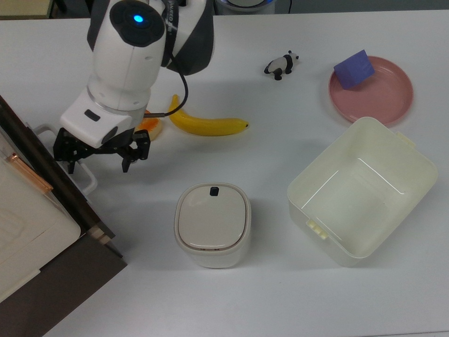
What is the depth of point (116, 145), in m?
0.68
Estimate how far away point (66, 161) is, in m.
0.72
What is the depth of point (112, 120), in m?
0.60
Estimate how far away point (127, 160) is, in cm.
77.1
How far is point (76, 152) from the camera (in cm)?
70.4
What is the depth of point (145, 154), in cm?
76.7
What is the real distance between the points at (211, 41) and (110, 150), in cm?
26.1
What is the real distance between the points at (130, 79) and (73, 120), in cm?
10.5
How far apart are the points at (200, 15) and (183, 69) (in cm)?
8.7
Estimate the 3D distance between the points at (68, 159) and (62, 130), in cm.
5.8
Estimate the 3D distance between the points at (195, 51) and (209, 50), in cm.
2.6
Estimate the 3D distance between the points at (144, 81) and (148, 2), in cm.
13.0
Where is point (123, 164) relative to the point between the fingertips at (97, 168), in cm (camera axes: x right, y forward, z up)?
4.2, 1.7, 0.6
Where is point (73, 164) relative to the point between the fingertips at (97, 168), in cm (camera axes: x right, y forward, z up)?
-1.9, -5.4, 0.7
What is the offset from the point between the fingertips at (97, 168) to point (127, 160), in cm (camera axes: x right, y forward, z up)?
5.7, -0.4, 1.4
